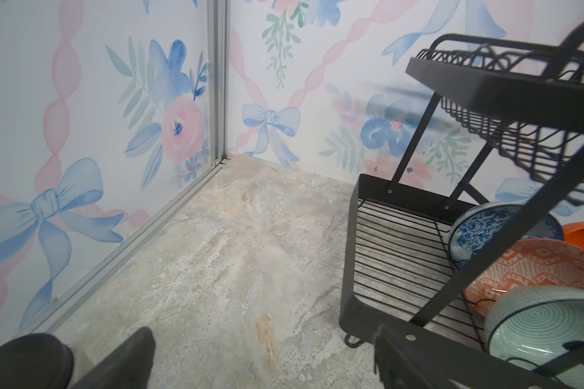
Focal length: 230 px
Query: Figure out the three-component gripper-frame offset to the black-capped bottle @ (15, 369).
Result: 12.9 centimetres to the left, 3.5 centimetres down, 1.0 centimetres forward
